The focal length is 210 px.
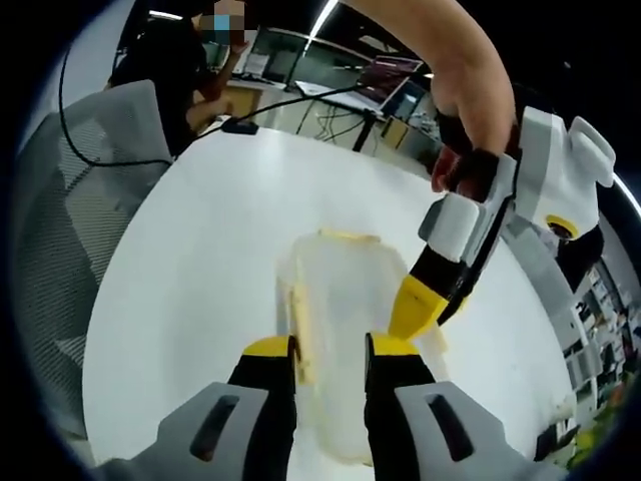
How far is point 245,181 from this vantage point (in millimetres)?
314

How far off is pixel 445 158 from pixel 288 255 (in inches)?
7.64

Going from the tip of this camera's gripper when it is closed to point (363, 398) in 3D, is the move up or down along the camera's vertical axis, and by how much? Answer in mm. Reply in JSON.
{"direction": "down", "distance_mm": 87}

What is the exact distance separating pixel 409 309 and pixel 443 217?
54mm

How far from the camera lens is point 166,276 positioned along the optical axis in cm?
16.3

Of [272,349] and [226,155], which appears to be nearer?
[272,349]

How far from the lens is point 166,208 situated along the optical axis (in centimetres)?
21.5

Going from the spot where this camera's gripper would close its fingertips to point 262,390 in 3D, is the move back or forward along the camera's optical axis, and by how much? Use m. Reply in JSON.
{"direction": "back", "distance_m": 0.071}

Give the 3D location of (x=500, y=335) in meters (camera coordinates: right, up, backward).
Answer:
(0.333, -0.179, -0.284)

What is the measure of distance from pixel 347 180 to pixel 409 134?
16.446 feet

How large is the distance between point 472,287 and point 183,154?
476 millimetres

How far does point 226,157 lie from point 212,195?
13.0 centimetres

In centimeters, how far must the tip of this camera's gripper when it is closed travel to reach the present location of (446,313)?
8.8

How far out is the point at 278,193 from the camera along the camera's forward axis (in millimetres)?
321

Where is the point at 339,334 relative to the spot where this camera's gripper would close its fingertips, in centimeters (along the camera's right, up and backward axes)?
(-0.2, -3.4, -6.9)

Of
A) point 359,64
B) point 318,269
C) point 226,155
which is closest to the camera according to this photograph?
point 318,269

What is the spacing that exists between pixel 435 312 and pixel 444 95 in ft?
0.453

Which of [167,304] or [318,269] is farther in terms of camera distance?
[318,269]

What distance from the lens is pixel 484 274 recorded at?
0.419 meters

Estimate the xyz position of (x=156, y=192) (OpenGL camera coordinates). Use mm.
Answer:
(-250, 74, -224)

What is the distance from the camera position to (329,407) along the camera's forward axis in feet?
0.462

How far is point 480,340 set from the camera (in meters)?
0.257

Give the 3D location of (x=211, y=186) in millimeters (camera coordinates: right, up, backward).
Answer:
(-178, 86, -276)

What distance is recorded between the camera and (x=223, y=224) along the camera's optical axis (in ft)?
0.777

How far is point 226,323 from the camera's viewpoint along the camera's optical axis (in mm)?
162

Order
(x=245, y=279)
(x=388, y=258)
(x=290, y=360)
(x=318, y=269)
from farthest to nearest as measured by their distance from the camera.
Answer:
(x=388, y=258) → (x=318, y=269) → (x=245, y=279) → (x=290, y=360)

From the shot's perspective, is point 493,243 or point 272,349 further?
point 493,243
